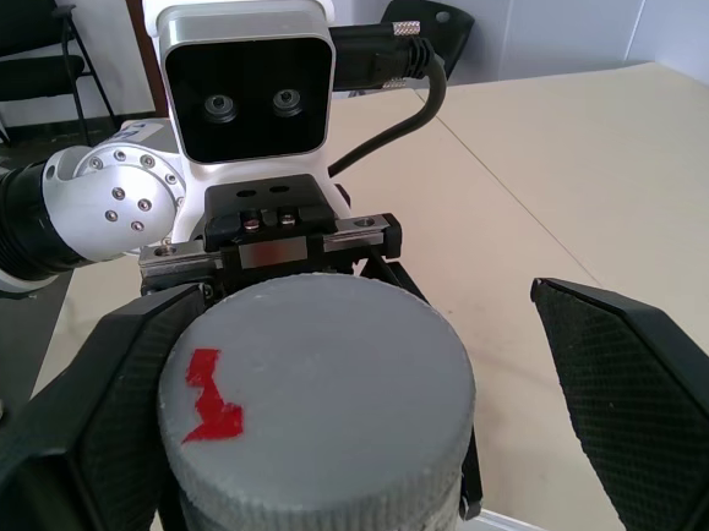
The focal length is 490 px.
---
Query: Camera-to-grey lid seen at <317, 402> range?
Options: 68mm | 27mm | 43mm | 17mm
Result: 68mm
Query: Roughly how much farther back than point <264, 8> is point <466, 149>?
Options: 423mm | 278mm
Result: 423mm
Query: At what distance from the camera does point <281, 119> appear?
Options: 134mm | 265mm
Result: 134mm
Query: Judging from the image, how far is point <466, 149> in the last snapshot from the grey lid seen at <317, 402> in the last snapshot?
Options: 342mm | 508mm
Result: 508mm
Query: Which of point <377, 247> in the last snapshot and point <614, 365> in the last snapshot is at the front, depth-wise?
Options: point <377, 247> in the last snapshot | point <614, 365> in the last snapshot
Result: point <614, 365> in the last snapshot
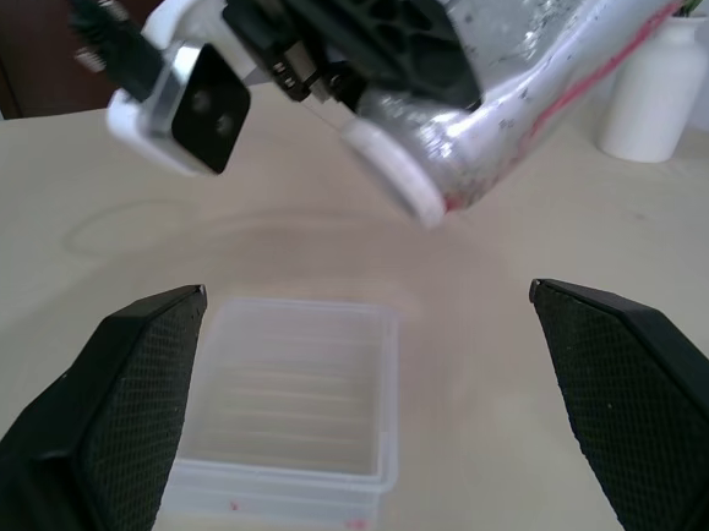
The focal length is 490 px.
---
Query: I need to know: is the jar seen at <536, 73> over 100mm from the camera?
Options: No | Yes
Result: Yes
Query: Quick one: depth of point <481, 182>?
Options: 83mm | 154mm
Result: 154mm
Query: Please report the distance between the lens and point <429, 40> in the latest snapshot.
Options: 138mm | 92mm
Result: 138mm
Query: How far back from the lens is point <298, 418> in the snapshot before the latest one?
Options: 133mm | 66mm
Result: 66mm
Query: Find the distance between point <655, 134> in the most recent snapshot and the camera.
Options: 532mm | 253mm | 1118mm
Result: 532mm
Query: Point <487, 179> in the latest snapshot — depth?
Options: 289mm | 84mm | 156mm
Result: 156mm
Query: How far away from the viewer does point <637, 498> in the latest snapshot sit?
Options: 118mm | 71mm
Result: 71mm
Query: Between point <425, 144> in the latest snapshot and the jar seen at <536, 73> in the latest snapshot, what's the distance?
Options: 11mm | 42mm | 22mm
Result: 42mm
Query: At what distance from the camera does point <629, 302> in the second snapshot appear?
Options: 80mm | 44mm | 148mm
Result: 80mm
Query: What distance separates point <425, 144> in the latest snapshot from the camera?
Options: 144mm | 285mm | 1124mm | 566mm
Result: 144mm
